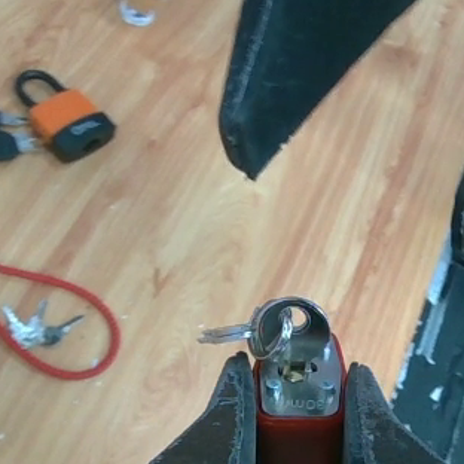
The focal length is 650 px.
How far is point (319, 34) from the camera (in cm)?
11.4
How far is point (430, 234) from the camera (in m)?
0.587
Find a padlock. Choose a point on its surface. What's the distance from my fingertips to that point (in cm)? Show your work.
Where the fingertips would meet: pixel (306, 373), depth ≈ 14.9 cm
Padlock: pixel (70, 124), depth ≈ 44.2 cm
Forward = object depth - fingertip depth = 44.2 - 14.9 = 29.3 cm
Right of the fingertips ≈ -16.5 cm
Down from the fingertips ≈ -13.7 cm
Straight-line distance = √(forward² + right² + down²) = √(29.3² + (-16.5)² + (-13.7)²) = 36.3 cm
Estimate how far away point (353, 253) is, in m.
0.542
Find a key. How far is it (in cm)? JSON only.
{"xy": [0, 146], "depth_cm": 42.8}
